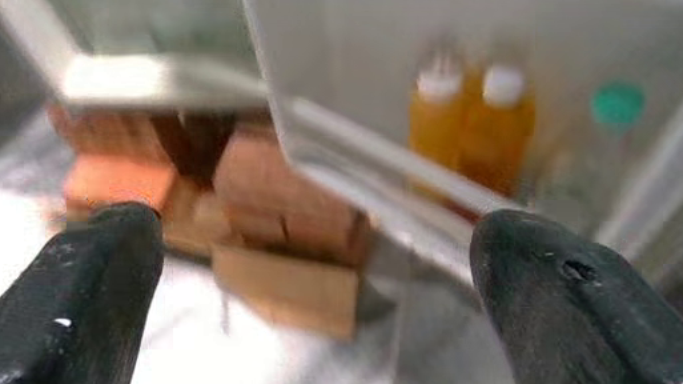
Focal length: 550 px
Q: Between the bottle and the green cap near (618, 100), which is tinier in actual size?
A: The green cap.
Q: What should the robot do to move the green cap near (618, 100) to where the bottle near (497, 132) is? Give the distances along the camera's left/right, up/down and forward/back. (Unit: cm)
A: Left 4.2 centimeters, then down 0.9 centimeters, then forward 9.1 centimeters.
